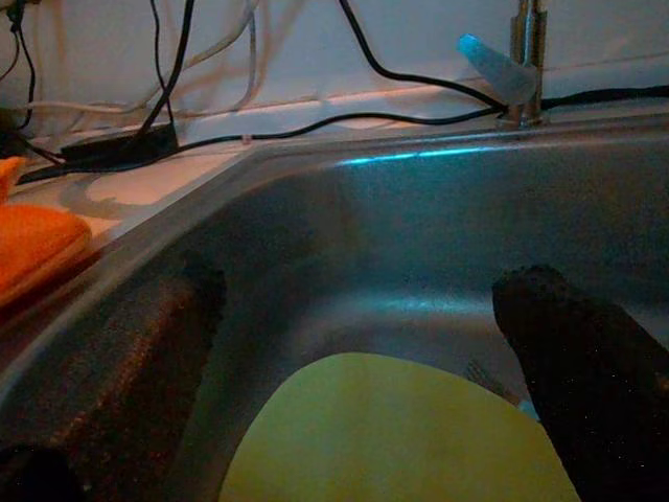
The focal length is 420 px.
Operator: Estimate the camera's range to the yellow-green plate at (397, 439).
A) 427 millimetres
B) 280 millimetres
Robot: B)
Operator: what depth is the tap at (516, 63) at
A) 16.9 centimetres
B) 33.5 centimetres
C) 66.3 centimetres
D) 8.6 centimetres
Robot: B)
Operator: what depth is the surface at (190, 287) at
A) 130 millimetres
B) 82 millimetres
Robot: B)
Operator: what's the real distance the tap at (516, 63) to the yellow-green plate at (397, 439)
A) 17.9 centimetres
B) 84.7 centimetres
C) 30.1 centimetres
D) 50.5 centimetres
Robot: C)
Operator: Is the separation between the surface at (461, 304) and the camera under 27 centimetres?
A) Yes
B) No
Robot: B)
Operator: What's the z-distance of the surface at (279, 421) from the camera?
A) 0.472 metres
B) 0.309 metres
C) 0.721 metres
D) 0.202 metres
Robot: B)
